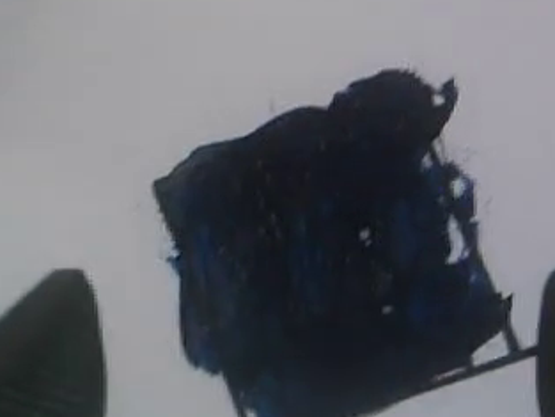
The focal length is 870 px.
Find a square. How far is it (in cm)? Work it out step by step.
Position in the image: (328, 258)
Opposite edges: (180, 316), (474, 206)
Size in pixels = sqrt((474 - 180)**2 + (316 - 206)**2) = 314 px
Physical size ~ 9.3 cm
Distance = focal length * physical size / size in pixels = 870 * 9.3 / 314 = 25.8 cm
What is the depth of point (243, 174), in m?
0.262
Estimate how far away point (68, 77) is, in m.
0.277
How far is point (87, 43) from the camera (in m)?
0.277
